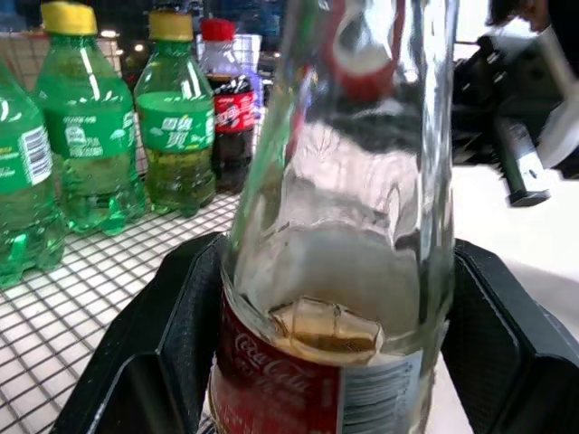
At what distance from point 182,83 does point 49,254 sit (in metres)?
0.15

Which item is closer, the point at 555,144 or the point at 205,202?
the point at 555,144

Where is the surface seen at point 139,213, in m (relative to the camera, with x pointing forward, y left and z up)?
(0.306, 0.129, 0.001)

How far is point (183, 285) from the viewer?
0.225ft

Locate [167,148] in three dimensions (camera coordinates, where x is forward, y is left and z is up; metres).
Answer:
(0.287, 0.098, 0.053)

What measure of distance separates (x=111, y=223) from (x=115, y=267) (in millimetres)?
47

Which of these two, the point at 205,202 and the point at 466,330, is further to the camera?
the point at 205,202

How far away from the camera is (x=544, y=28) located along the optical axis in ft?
0.48

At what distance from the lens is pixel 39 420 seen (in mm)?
151

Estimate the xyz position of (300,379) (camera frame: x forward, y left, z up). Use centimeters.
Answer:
(6.2, -0.2, -2.9)

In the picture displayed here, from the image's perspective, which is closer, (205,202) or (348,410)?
(348,410)

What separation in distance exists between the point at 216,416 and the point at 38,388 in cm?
13.7

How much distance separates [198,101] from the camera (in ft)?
0.93

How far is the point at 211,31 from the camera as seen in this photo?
312 millimetres

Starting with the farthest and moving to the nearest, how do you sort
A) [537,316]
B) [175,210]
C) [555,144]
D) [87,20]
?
[175,210], [87,20], [555,144], [537,316]

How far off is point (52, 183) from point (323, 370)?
23.1cm

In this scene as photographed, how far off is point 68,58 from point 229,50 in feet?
0.45

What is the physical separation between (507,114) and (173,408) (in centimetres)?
15.9

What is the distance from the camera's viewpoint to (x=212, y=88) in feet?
1.04

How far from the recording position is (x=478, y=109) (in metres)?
0.15

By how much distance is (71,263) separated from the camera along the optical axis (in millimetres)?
252

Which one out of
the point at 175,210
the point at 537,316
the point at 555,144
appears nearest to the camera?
the point at 537,316

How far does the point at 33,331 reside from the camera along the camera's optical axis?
0.20m
